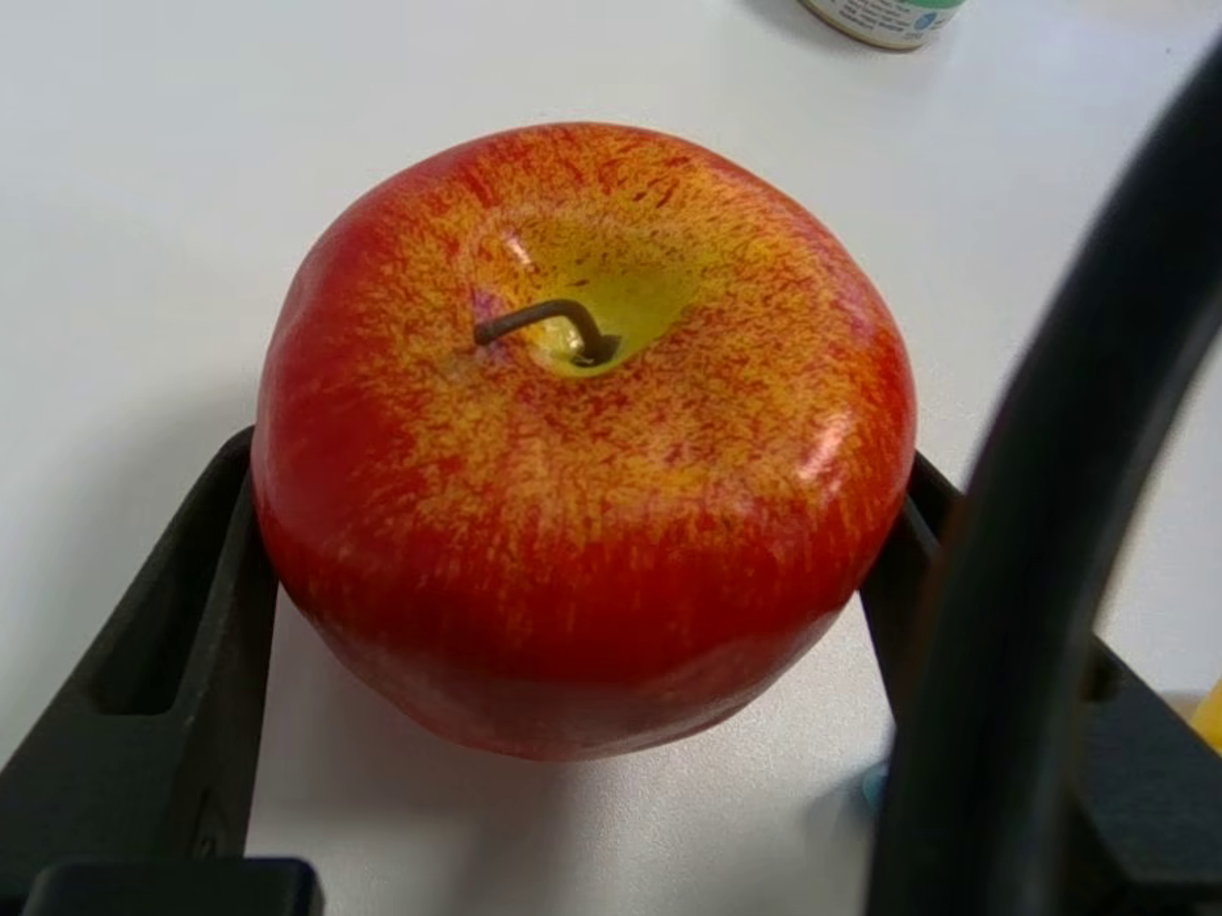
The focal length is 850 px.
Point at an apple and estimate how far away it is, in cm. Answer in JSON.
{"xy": [577, 434], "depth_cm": 7.6}
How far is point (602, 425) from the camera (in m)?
0.08
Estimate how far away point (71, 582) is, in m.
0.13
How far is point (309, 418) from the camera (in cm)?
8.0
